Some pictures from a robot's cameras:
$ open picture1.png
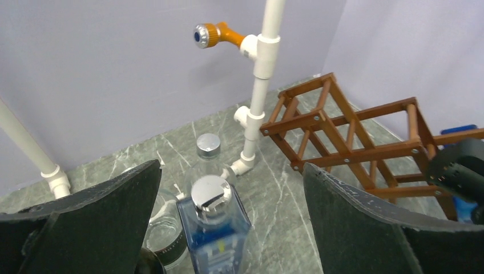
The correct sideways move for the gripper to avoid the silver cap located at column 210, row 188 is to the right.
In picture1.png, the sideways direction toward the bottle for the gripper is left.
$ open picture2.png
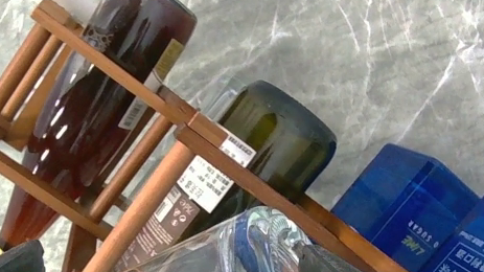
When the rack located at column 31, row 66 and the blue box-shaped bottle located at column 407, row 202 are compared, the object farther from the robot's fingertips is the rack.
